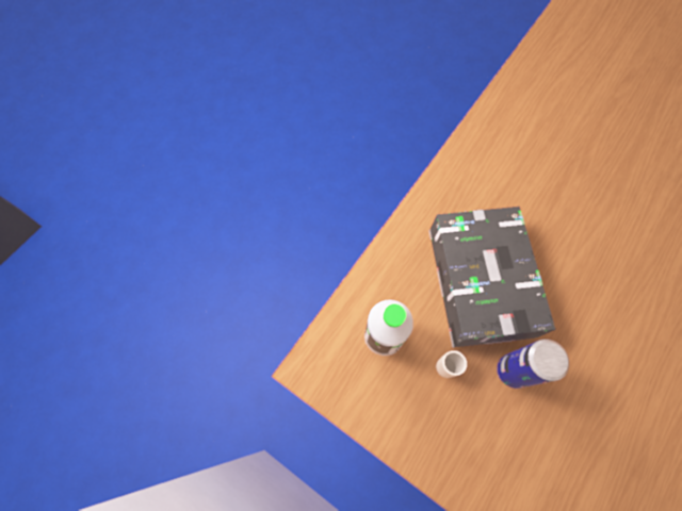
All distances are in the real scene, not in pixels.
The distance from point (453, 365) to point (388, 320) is 19.1 cm.
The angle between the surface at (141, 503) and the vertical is 0 deg.
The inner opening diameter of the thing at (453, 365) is 3.1 cm.
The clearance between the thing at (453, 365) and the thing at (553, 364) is 6.1 cm.
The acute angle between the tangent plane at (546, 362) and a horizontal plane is 0 deg.
